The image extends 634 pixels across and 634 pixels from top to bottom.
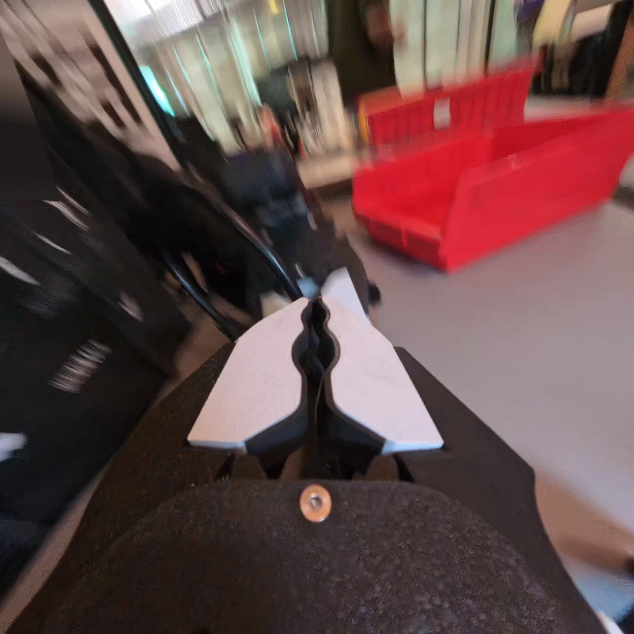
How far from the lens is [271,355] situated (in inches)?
3.55

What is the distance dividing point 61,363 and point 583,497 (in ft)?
1.117

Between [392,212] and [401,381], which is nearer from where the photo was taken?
[401,381]

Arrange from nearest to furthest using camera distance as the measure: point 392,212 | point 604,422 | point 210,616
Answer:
point 210,616 → point 604,422 → point 392,212

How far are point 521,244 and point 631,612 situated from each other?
0.337 meters

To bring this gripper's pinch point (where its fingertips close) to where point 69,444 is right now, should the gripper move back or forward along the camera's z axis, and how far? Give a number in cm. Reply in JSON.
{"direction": "forward", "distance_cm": 5.4}

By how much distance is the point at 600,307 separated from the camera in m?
0.231

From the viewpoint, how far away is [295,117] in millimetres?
2504

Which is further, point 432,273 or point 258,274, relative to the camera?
point 432,273

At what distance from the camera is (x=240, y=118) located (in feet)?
14.313

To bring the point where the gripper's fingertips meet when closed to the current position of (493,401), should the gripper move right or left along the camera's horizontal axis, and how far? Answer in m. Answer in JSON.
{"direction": "right", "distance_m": 0.127}

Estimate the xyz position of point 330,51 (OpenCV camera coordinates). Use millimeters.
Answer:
(61, -1231, 1235)

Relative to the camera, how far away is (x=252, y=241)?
0.163m

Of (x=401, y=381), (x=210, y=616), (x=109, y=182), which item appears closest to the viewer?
(x=210, y=616)

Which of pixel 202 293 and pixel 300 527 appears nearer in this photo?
pixel 300 527

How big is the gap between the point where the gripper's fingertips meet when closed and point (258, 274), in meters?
0.100

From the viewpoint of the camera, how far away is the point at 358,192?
43.0 cm

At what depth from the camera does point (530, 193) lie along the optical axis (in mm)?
294

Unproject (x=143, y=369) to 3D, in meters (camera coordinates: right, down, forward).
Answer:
(-0.168, 0.051, 0.257)

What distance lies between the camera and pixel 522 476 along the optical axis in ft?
0.494

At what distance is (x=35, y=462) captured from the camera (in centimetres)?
17.9

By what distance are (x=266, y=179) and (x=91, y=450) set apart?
9.64 inches

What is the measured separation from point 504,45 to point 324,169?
534.8 cm

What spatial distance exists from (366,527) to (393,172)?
488 millimetres

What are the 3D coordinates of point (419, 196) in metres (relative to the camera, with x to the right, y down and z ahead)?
(0.180, -0.211, 0.468)

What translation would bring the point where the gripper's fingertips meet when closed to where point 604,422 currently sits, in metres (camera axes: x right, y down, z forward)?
(0.176, 0.073, 0.019)

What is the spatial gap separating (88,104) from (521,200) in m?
0.743
